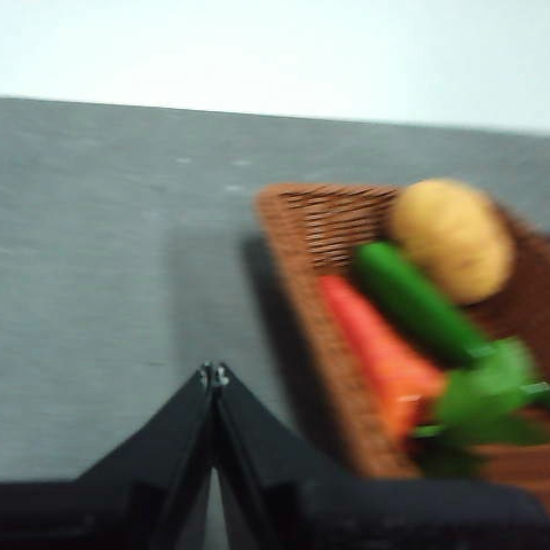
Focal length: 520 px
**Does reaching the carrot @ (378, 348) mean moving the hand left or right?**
My answer: right.

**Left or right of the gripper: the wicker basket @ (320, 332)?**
I'd say right.

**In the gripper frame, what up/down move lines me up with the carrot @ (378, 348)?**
The up/down offset of the carrot @ (378, 348) from the tool axis, in the tool frame, is 55 mm down.

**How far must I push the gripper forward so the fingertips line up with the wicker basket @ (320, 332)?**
The wicker basket @ (320, 332) is 102 mm ahead.

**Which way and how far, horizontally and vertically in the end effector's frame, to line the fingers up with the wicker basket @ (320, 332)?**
Go 49 mm to the right and 38 mm down.

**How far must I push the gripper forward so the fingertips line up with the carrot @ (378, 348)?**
118 mm.

